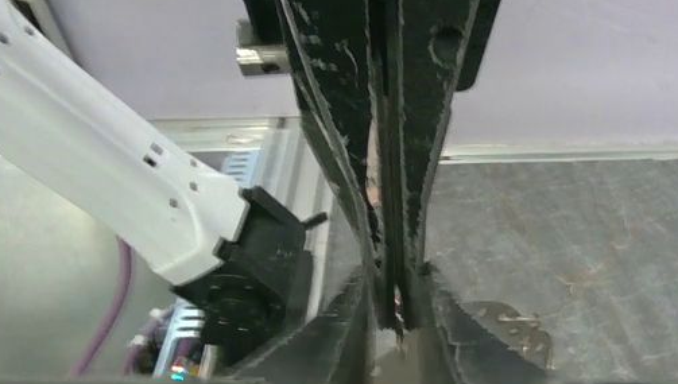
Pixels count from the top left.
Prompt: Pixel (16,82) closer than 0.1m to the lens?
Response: No.

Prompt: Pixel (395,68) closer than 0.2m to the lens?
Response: Yes.

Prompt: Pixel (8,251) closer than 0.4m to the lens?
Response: No.

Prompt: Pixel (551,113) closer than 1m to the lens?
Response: Yes.

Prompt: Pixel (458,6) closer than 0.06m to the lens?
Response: No.

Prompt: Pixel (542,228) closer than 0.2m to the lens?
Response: No.

